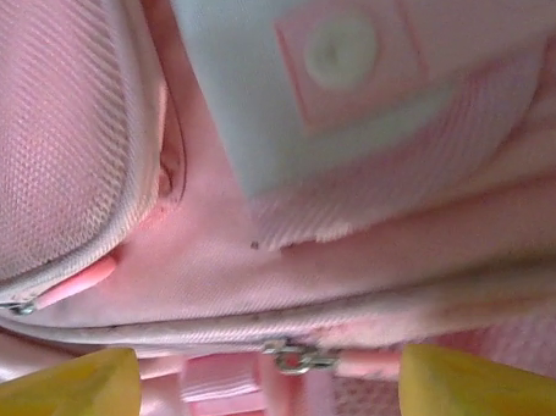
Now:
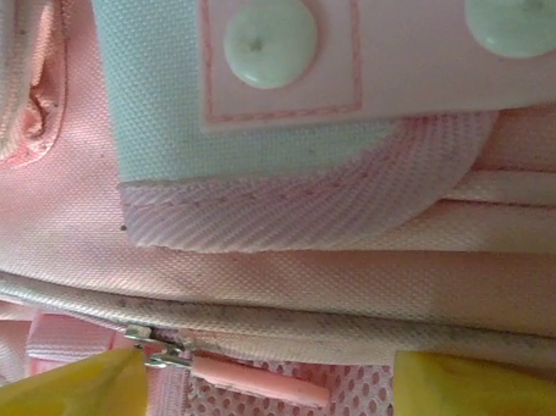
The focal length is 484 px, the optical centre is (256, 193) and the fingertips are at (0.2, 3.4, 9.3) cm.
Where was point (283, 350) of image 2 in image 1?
[415, 326]
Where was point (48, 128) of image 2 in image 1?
[175, 185]
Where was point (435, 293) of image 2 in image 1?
[546, 221]
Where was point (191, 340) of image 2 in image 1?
[323, 341]
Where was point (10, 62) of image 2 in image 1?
[147, 130]
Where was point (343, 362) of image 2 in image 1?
[481, 320]
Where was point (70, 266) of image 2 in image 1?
[206, 297]
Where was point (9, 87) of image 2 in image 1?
[148, 149]
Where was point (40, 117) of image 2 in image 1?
[168, 177]
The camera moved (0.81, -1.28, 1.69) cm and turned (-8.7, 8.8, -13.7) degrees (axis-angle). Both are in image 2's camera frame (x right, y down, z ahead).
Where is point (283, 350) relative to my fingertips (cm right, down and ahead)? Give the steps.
Match in image 1: (415, 326)
Lens distortion: small
Corrected for the turn = (415, 326) rotated by (8.7, -8.8, 13.7) degrees = (308, 270)
Parallax in y = 270 - 350 = -80 px
Pixels from centre = 270 - 193 = 77 px
Depth = (focal length × move down - pixels from centre × move ahead) / parallax = (484 × (-1.28) - 77 × 1.69) / (-80) = (-619.52 - 130.13) / (-80) = -749.65 / (-80) = 9.4 cm
Right of the camera = (x - centre x) × depth / focal length = (283 - 256) × 9.4 / 484 = 0.5 cm
Down from the camera = (y - centre y) × depth / focal length = (350 - 193) × 9.4 / 484 = 3.0 cm
Offset = (right, down, depth) - fingertips = (0.5, 3.0, 9.4) - (0.2, 3.4, 9.3) = (0.3, -0.4, 0.1) cm
Between the fingers? yes
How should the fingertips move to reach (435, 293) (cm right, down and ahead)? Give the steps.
Match in image 1: (546, 221)
Lens distortion: small
Corrected for the turn = (546, 221) rotated by (8.7, -8.8, 13.7) degrees = (447, 203)
Parallax in y = 203 - 293 = -90 px
Pixels from centre = 203 - 193 = 10 px
Depth = (focal length × move down - pixels from centre × move ahead) / parallax = (484 × (-1.28) - 10 × 1.69) / (-90) = (-619.52 - 16.9) / (-90) = -636.42 / (-90) = 7.1 cm
Right of the camera = (x - centre x) × depth / focal length = (435 - 256) × 7.1 / 484 = 2.6 cm
Down from the camera = (y - centre y) × depth / focal length = (293 - 193) × 7.1 / 484 = 1.5 cm
Offset = (right, down, depth) - fingertips = (2.6, 1.5, 7.1) - (0.2, 3.4, 9.3) = (2.4, -1.9, -2.2) cm
Between the fingers? no
